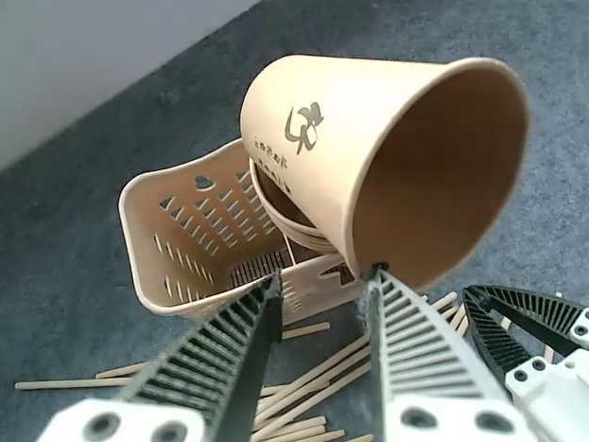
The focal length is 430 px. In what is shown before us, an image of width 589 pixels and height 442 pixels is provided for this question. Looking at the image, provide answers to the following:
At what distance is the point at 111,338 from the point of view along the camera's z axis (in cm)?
35.4

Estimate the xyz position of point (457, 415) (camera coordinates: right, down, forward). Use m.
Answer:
(0.028, 0.033, 0.073)

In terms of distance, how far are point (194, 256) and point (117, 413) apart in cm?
22.9

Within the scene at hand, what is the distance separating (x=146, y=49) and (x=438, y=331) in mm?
423

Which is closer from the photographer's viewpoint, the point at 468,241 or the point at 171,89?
the point at 468,241

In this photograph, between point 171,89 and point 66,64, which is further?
point 171,89

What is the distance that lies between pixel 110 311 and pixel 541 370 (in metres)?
0.32

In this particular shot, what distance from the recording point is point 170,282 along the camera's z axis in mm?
239

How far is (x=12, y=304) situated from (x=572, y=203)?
0.48m

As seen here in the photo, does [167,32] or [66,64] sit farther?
[167,32]

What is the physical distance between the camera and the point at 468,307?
0.25m

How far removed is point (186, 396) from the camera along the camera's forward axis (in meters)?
0.09

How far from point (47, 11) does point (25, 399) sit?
0.31 m

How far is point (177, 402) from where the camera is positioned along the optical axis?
0.272 ft

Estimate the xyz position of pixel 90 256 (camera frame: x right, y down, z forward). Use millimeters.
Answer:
(-183, 31, 383)

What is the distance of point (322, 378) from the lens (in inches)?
12.55

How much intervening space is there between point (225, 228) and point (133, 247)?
10.2cm

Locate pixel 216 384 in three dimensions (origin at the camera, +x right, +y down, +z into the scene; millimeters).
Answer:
(-16, 34, 88)

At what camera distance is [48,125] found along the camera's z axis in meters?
0.42

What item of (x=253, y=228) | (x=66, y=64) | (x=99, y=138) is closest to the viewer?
(x=253, y=228)

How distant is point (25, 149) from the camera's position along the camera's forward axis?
0.43 m

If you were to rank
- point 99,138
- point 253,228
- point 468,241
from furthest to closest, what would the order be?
point 99,138, point 253,228, point 468,241

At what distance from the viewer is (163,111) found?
427 millimetres
